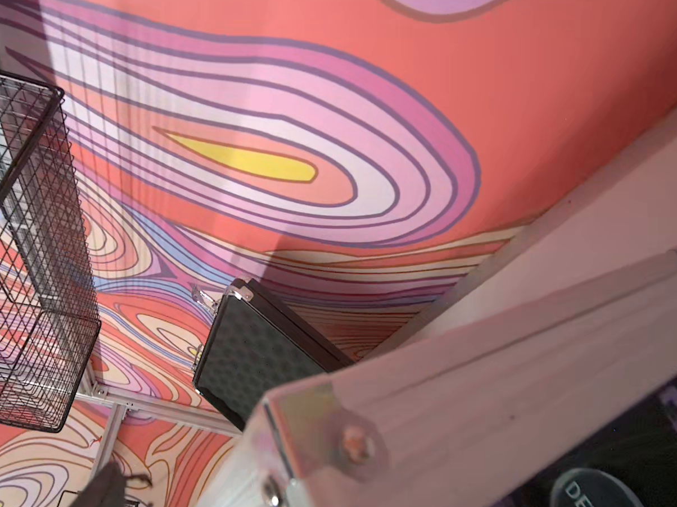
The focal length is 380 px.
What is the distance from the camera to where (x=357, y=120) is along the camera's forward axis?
1.031 ft

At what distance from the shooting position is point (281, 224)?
40.5cm

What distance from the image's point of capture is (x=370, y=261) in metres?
0.44

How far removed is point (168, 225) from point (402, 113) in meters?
0.27

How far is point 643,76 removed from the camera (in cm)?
29.1

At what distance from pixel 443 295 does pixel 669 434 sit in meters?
0.24

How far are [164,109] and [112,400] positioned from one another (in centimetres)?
77.2

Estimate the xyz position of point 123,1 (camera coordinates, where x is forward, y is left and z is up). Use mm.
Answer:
(243, 150, 165)

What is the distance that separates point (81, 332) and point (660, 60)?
633 mm

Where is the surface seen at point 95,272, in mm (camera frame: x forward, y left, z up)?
(487, 353, -26)

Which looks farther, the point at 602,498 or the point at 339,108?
the point at 339,108

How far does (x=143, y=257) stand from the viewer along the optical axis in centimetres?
45.8

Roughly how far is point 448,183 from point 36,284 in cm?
49.1

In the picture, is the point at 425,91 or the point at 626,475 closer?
the point at 626,475

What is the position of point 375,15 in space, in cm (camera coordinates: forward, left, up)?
(26.0, -2.1, 14.3)

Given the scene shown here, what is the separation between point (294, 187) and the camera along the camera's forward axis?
366 millimetres

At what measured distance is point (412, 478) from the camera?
0.07 metres

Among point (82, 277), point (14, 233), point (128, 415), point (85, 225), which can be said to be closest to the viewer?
point (14, 233)

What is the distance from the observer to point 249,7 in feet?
0.83

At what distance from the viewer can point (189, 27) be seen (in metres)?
0.26

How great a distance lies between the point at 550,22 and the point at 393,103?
9.6 cm

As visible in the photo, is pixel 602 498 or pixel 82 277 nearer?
pixel 602 498

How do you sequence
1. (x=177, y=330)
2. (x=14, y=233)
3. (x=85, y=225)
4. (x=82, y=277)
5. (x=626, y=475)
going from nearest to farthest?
(x=626, y=475) → (x=14, y=233) → (x=85, y=225) → (x=82, y=277) → (x=177, y=330)
